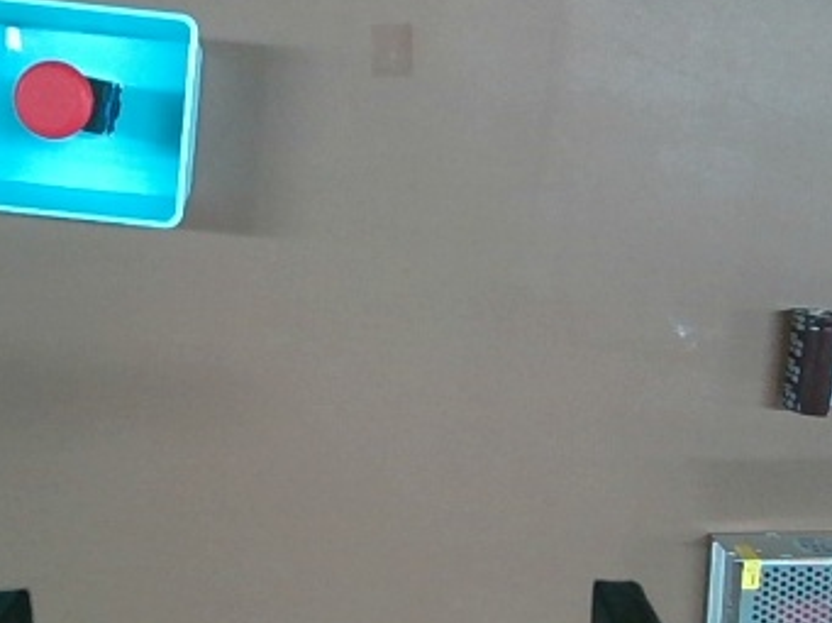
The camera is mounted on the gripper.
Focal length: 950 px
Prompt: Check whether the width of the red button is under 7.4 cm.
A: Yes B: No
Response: A: Yes

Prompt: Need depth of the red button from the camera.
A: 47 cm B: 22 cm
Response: A: 47 cm

